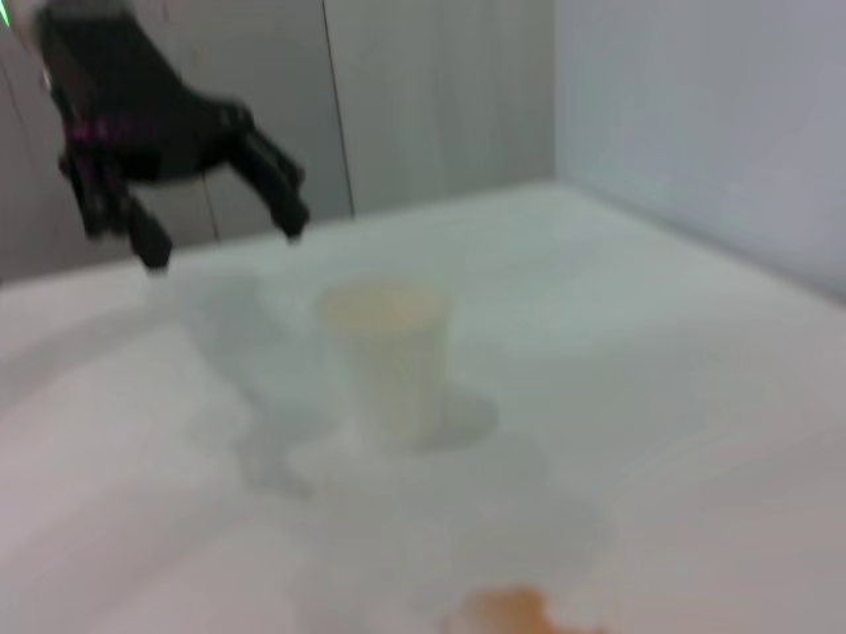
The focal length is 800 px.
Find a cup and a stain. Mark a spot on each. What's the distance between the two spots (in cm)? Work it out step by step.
Cup: at (374, 320), depth ≈ 44.5 cm
Stain: at (509, 610), depth ≈ 33.8 cm
Gap across the image ≈ 13.8 cm
Depth gap = 44.5 - 33.8 = 10.7 cm
Straight-line distance = sqrt(gap across the image^2 + depth gap^2) = sqrt(13.8^2 + 10.7^2) = 17.5 cm
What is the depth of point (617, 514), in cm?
39.0
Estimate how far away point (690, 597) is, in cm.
34.0
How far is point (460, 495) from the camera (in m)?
0.41
